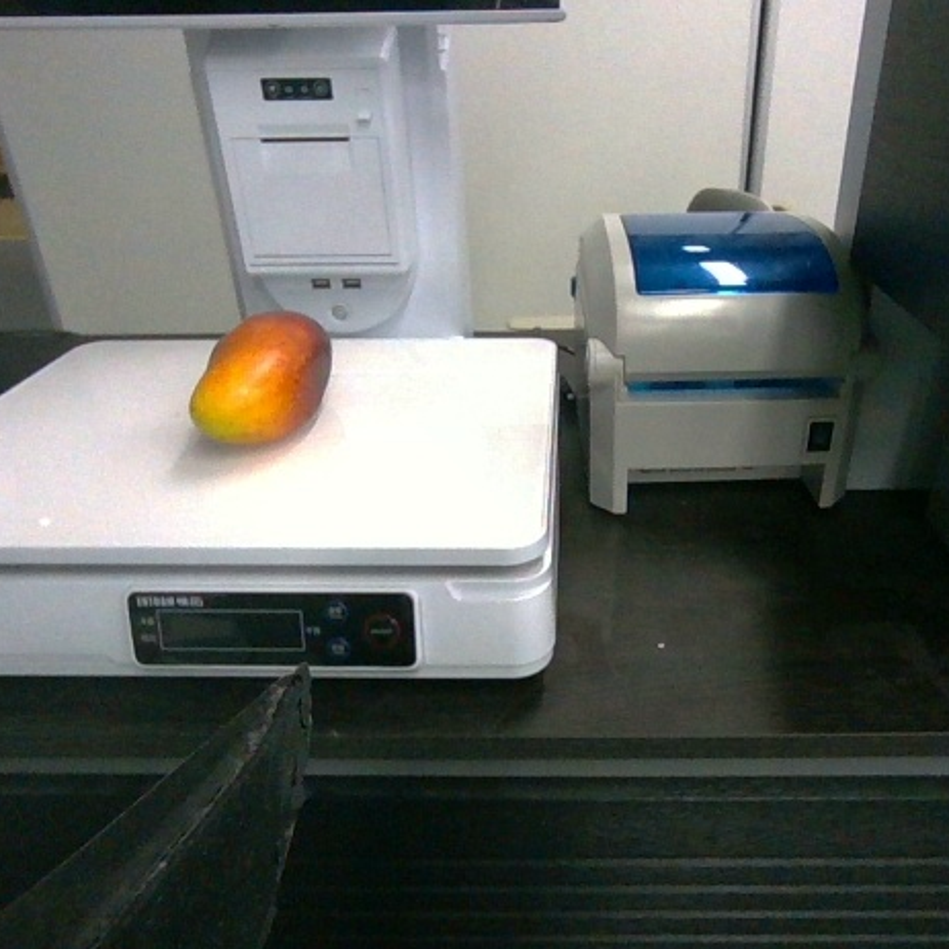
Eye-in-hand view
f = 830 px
Checking: how far is the mango at [263, 378] from my camera right now in inches?
16.9

Edge to edge, how wide is the mango at [263, 378] in inches?
2.4

